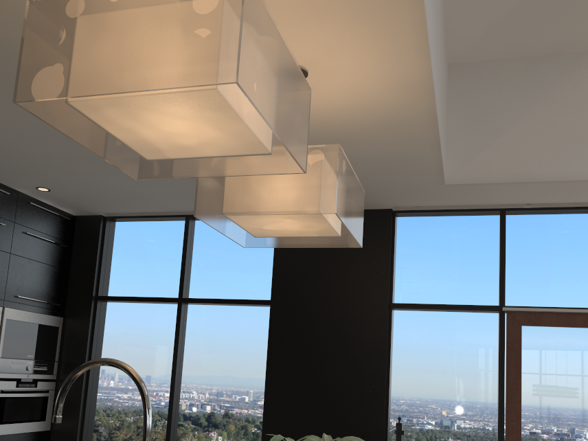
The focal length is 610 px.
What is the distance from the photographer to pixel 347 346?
14.1 ft

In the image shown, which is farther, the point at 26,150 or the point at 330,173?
the point at 26,150

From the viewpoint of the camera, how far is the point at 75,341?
4921mm

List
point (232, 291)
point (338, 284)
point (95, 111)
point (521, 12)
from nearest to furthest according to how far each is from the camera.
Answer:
point (95, 111) → point (521, 12) → point (338, 284) → point (232, 291)

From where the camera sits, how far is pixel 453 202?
426cm

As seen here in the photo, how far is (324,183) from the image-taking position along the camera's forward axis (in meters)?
2.16

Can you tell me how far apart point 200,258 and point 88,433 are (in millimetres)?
1699

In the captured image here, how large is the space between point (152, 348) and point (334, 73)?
305 cm

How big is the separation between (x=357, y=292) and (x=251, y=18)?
3.25 m

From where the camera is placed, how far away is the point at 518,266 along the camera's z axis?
423cm

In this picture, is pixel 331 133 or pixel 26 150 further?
pixel 26 150

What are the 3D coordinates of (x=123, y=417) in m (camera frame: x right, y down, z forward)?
(-1.37, 1.58, 4.73)

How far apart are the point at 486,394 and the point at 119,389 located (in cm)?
285

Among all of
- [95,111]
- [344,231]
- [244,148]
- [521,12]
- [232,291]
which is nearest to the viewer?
[95,111]

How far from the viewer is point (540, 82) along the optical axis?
3.91m

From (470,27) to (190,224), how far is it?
2.54 metres

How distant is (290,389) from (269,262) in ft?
3.29

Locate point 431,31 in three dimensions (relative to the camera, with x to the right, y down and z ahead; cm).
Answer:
(55, -74, 251)

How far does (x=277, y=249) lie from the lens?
465 centimetres

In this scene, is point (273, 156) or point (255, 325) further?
point (255, 325)

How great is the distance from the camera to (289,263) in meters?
4.59

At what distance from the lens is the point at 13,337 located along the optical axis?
4.42 m

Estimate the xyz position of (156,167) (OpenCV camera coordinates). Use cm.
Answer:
(-42, -16, 188)
